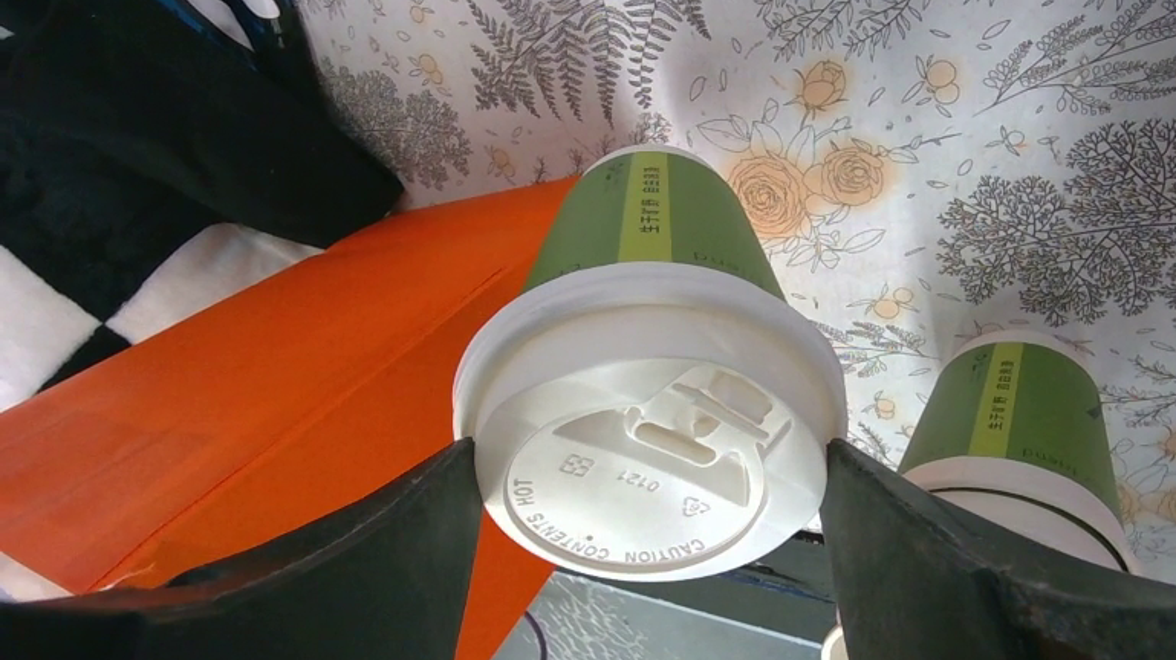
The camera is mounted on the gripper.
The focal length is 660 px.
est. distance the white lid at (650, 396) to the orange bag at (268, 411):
13.9cm
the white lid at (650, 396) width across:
8.1cm
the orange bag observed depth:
20.0cm
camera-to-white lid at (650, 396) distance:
12.4cm
